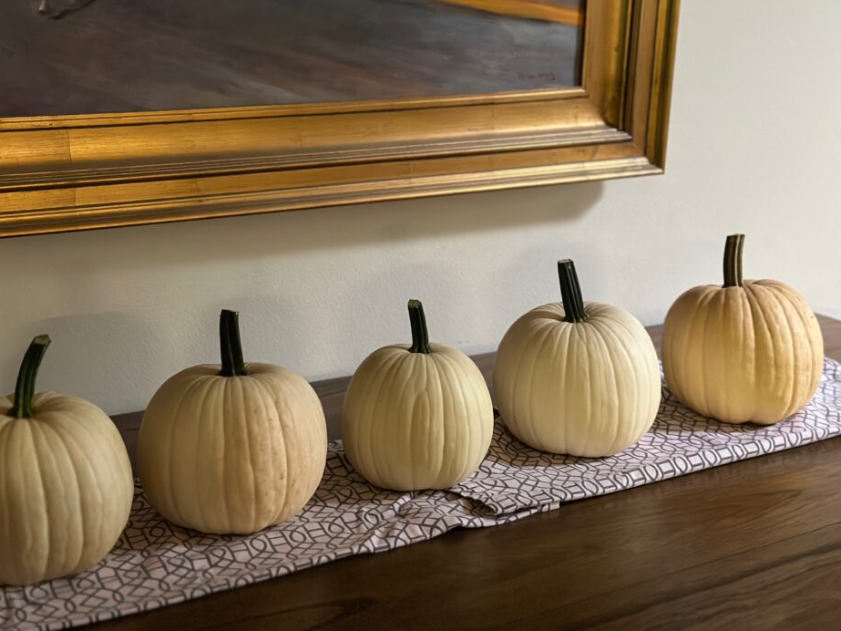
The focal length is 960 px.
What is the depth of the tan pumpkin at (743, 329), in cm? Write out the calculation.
Opposite edges: (740, 233), (740, 423)
Real size ≈ 18.3 cm
Apparent size = 423 - 233 = 190 px
Depth = focal length · real size / apparent size = 960 · 18.3 / 190 = 92.5 cm
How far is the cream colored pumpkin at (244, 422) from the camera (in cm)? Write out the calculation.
Opposite edges: (293, 373), (169, 522)
Real size ≈ 14.9 cm
Apparent size = √((293 - 169)² + (522 - 373)²) = 194 px
Depth = focal length · real size / apparent size = 960 · 14.9 / 194 = 73.7 cm
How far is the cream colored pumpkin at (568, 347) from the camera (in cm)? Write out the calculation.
Opposite edges: (569, 258), (569, 456)
Real size ≈ 17.8 cm
Apparent size = 456 - 258 = 198 px
Depth = focal length · real size / apparent size = 960 · 17.8 / 198 = 86.3 cm
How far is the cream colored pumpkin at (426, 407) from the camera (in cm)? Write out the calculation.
Opposite edges: (417, 299), (417, 490)
Real size ≈ 15.8 cm
Apparent size = 490 - 299 = 191 px
Depth = focal length · real size / apparent size = 960 · 15.8 / 191 = 79.4 cm
